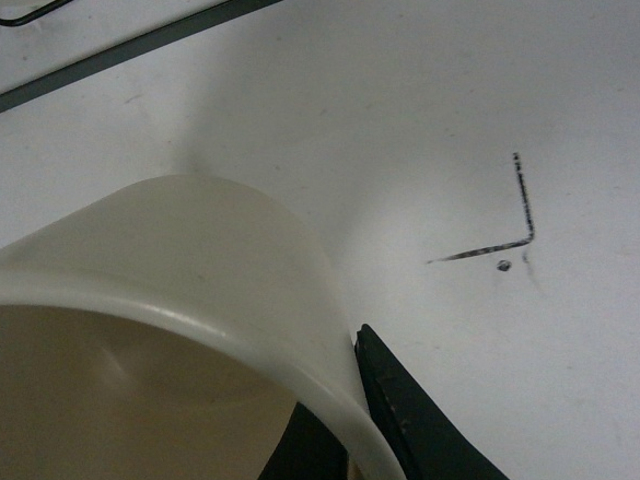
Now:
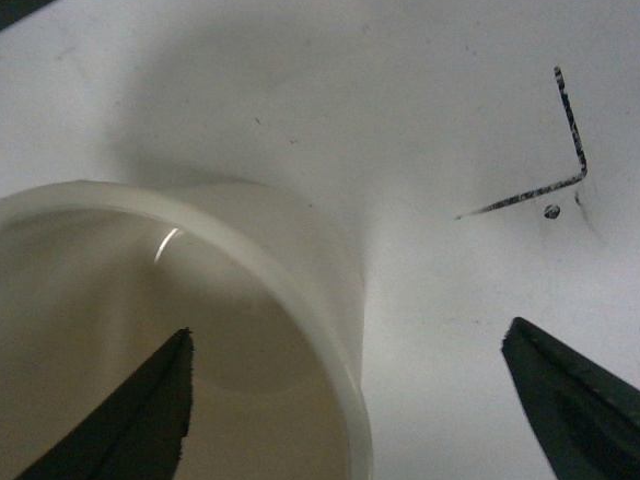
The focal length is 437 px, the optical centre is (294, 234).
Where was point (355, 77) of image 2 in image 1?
[357, 143]
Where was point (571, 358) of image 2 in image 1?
on the gripper
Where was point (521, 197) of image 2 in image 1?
[480, 251]
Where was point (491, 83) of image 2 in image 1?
[463, 160]
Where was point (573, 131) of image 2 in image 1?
[525, 204]
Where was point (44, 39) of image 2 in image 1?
[117, 86]
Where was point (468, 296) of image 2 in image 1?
[432, 326]
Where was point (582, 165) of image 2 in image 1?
[530, 231]
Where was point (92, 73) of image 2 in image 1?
[151, 116]
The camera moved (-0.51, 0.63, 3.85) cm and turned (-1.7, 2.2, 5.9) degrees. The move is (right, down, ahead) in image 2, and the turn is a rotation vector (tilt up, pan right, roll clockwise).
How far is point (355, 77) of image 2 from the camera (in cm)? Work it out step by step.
In image 1: (357, 143)
Lens distortion: small
Without the rotation = (357, 143) rotated by (1.7, -2.2, -5.9) degrees = (330, 125)
Parallax in y = 125 − 77 = 48 px
Pixels from centre = 125 − 234 = -109 px
Depth = (focal length × move down − pixels from centre × move ahead) / parallax = (437 × 0.63 − (-109) × 3.85) / 48 = (275.31 − (-419.65)) / 48 = 694.96 / 48 = 14.5 cm
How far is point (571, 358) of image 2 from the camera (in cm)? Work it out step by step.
In image 1: it moves with the camera, so can't triangulate
Depth by eye ≈ 8.2 cm
